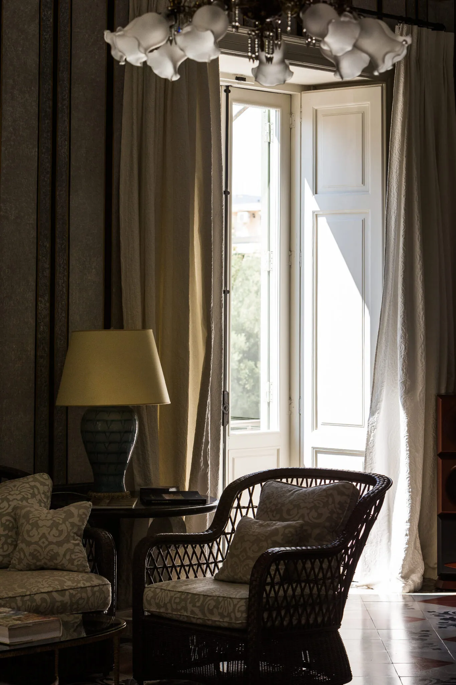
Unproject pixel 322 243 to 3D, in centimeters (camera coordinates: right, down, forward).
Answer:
(54, -57, 775)

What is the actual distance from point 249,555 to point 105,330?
121cm

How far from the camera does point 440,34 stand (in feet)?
25.1

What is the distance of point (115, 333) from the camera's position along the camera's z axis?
216 inches

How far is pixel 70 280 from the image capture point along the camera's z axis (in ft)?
20.3

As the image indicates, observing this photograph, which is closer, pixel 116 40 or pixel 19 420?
pixel 116 40

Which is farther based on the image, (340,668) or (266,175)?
(266,175)

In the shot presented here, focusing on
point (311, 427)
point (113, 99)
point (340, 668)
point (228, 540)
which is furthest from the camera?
point (311, 427)

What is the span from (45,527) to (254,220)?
3.35 meters

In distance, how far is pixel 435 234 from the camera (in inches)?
294

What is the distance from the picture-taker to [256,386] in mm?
7836

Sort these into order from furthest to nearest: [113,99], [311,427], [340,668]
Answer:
[311,427] → [113,99] → [340,668]

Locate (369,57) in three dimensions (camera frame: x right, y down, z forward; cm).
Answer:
(31, -62, 293)

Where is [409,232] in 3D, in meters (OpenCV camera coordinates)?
(0.99, -0.60, 7.36)

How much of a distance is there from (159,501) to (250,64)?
274 cm

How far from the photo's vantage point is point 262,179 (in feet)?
25.8

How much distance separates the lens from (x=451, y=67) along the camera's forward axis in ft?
25.2

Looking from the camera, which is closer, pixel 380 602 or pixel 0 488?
pixel 0 488

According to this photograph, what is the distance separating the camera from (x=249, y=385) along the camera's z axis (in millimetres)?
7806

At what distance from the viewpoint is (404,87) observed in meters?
7.45

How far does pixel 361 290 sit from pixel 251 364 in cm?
77

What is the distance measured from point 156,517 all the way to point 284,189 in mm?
3133

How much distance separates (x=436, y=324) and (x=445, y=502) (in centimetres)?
100
